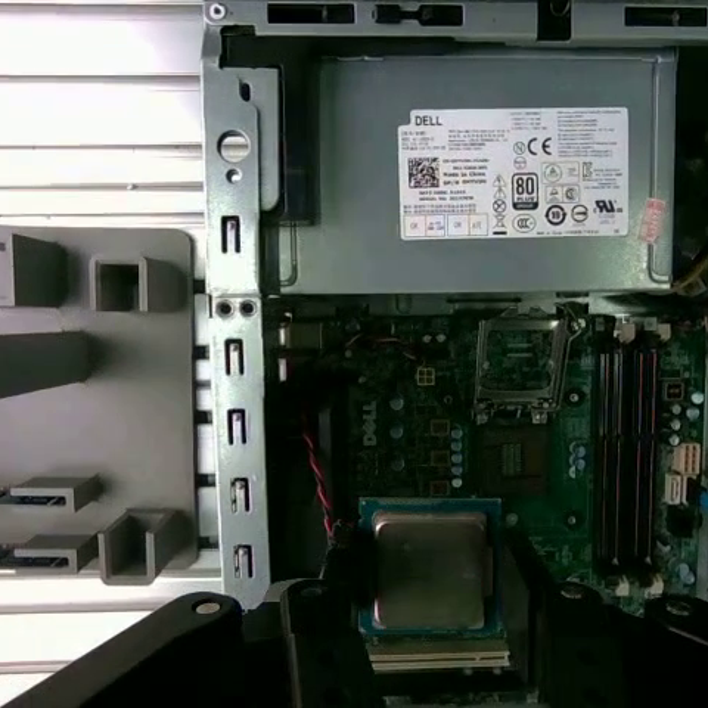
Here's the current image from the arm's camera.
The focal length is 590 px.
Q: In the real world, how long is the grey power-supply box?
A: around 0.120 m
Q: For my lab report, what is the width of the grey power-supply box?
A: around 0.078 m
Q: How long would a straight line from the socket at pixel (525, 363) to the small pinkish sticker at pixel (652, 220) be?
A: around 0.154 m
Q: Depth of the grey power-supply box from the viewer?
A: around 0.194 m
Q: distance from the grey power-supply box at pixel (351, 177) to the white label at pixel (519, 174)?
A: around 0.056 m
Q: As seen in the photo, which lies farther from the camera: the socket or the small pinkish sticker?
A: the socket
